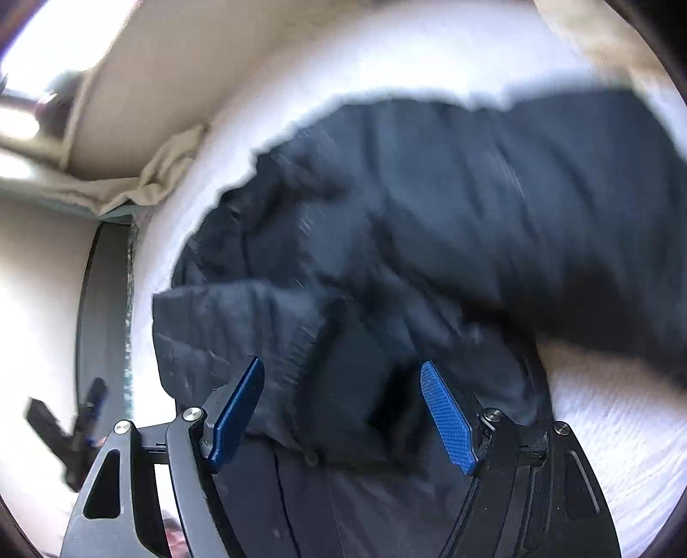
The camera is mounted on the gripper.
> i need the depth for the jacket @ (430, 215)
Looks like 4.8 inches.
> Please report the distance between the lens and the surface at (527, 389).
4.0 inches, roughly.
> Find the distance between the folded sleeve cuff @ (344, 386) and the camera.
About 5.6 inches.
